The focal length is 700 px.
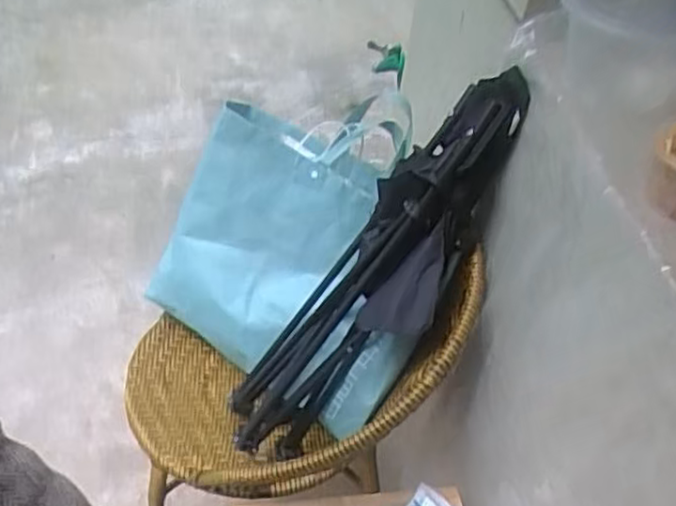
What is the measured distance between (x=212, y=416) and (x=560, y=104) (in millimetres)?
759

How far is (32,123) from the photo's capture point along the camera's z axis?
8.407 ft

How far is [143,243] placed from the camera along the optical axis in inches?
83.58

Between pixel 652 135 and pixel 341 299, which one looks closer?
pixel 652 135

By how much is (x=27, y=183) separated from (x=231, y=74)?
0.87 metres

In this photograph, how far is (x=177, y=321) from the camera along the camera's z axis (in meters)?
1.32

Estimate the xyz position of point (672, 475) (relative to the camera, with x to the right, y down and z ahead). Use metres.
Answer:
(0.275, 0.183, 0.574)

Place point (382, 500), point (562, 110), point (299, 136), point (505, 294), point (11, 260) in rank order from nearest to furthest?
point (562, 110), point (505, 294), point (382, 500), point (299, 136), point (11, 260)

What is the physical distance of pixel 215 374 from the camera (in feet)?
4.14

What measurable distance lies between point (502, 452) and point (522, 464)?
4.9cm

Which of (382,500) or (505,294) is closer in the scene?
(505,294)

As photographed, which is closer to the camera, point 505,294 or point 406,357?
point 505,294

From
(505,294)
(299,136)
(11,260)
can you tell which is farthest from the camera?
(11,260)

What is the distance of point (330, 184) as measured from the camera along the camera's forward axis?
3.812 feet

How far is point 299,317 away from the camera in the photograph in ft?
3.73

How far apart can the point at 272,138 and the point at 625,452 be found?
76.9 centimetres

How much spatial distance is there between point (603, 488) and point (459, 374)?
0.36 m

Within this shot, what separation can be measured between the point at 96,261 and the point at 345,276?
3.886ft

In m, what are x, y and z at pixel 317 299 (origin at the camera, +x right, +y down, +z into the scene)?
(-0.032, 0.074, 1.117)

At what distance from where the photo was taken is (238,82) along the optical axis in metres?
2.72

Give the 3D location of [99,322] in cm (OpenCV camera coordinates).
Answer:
(-63.1, 18.5, 184.7)

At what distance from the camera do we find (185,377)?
125.5 cm

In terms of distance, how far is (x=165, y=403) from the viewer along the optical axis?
3.976 feet
